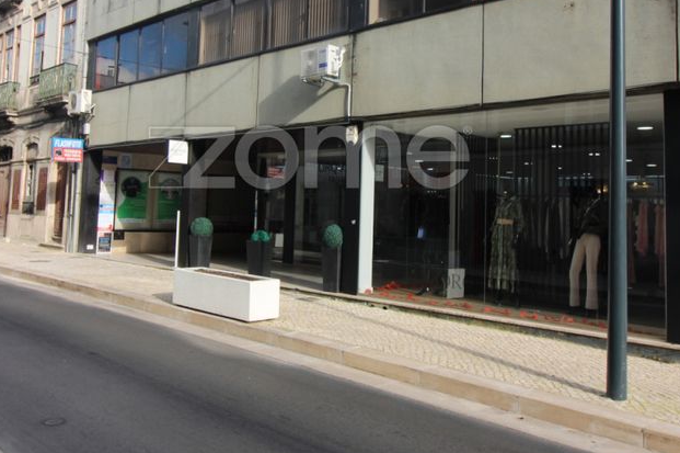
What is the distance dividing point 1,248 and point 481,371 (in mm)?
18881

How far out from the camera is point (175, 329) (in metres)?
9.99

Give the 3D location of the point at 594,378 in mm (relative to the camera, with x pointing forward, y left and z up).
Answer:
(7398, -2645, -1559)

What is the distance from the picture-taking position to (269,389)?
6.95 metres

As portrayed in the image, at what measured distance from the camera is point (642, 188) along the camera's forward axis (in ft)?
32.1

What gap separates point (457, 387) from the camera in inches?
279

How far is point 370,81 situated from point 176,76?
693 cm

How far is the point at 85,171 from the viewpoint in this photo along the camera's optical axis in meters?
20.5

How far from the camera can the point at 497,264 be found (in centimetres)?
1146

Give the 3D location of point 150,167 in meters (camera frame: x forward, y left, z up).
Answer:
(21.55, 6.21, 1.98)

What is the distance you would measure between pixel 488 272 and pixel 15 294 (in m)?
8.64

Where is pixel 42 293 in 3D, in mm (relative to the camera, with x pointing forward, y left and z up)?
(12966, 5795, -1256)

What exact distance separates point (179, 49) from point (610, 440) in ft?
46.6

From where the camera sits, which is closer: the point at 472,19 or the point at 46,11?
the point at 472,19

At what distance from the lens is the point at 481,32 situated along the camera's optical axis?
404 inches

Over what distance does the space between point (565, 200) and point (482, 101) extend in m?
1.99

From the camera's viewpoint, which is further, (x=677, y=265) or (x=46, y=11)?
(x=46, y=11)

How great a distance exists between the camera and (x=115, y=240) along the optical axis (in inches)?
832

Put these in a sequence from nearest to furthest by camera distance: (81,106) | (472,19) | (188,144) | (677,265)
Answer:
(677,265), (472,19), (188,144), (81,106)

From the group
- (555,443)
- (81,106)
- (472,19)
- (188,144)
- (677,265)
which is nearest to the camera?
(555,443)

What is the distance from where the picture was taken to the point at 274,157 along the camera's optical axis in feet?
54.1

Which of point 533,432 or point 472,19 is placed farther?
point 472,19

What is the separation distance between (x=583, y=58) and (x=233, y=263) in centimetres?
1167
